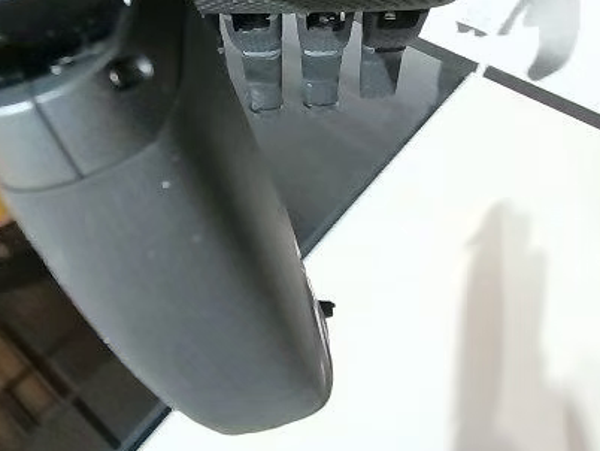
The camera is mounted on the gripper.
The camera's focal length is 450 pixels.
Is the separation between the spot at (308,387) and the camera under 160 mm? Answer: yes
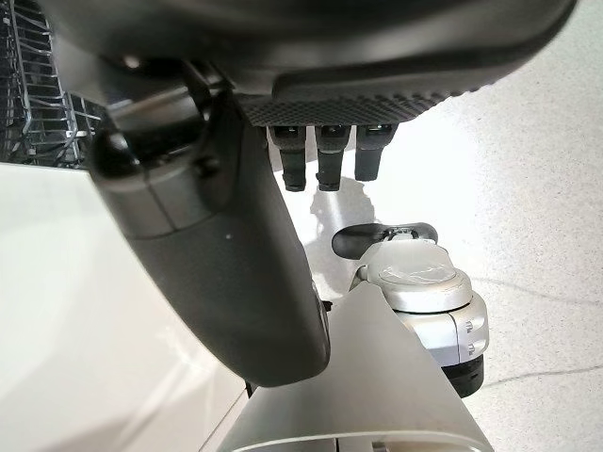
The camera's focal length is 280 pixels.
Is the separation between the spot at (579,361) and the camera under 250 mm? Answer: no
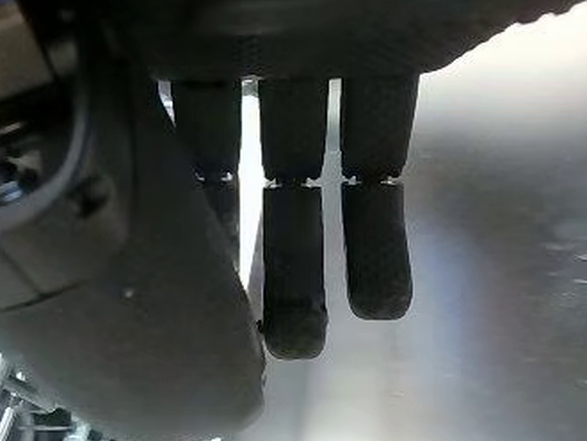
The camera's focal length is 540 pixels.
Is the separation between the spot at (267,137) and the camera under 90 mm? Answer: no
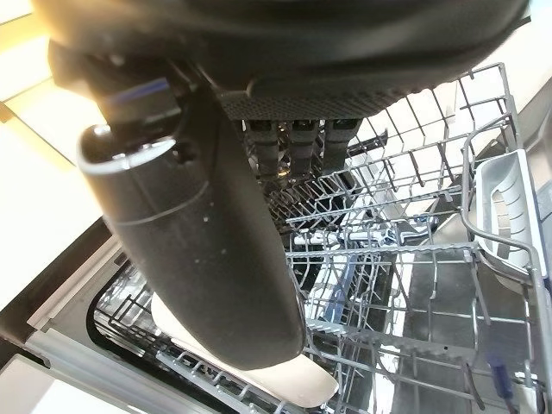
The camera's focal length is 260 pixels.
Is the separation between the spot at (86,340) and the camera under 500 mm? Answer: yes
